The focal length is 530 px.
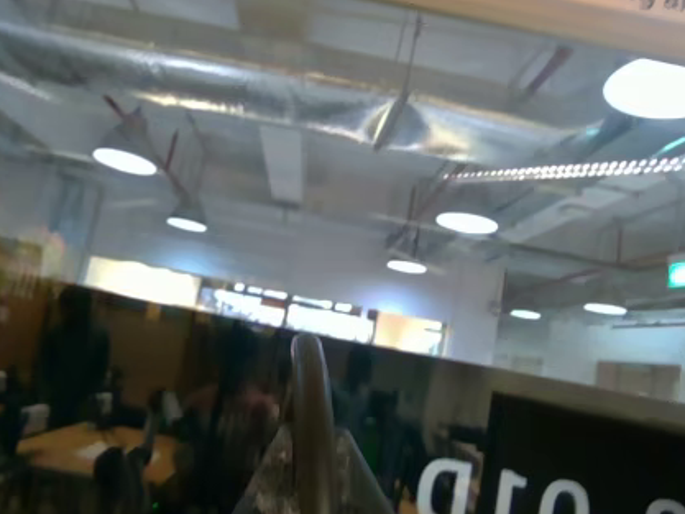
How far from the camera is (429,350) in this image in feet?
2.381

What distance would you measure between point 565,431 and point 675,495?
6.25 inches

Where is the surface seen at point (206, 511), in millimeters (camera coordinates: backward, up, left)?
(-679, -331, 177)

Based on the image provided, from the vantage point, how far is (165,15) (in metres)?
0.836

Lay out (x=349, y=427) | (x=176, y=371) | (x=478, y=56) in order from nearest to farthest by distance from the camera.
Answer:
(x=349, y=427) → (x=176, y=371) → (x=478, y=56)

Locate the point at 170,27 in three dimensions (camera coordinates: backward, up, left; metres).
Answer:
(-0.836, 0.365, 0.274)

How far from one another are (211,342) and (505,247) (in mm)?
466

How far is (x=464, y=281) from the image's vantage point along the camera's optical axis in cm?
80.9

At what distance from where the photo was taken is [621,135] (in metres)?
0.888

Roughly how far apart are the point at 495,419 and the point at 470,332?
5.03 inches

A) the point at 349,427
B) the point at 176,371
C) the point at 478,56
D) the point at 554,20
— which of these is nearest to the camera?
the point at 349,427

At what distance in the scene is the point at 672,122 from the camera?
88.3cm

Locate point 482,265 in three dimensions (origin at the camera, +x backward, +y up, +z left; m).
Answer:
(-0.823, -0.013, -0.212)

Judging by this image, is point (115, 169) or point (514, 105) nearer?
point (115, 169)

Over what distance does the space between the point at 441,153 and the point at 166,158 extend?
0.435 metres

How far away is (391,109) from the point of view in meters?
0.874

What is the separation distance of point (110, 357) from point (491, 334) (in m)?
0.538

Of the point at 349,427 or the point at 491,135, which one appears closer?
the point at 349,427

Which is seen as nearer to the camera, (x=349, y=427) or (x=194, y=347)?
(x=349, y=427)

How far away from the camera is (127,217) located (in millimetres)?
794

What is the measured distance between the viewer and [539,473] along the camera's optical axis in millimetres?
686

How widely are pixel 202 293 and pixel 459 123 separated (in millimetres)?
486

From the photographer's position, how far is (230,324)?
2.467 ft
